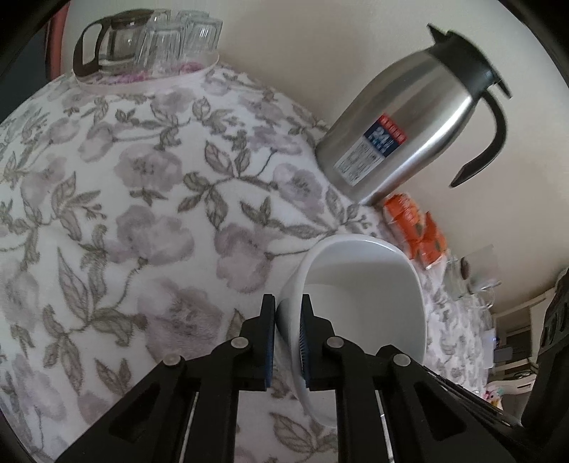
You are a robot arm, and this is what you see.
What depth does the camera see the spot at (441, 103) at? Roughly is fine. 147 millimeters
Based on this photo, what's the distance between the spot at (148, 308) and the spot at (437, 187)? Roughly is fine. 495 millimeters
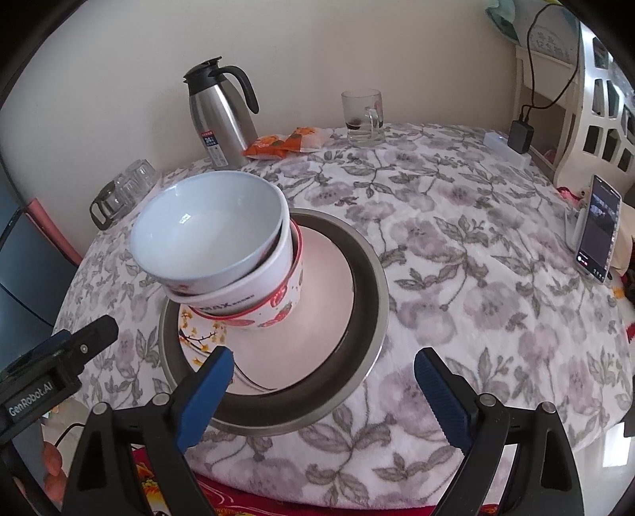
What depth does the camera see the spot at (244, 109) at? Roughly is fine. 426 millimeters
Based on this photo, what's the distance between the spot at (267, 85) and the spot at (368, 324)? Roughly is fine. 616 millimeters
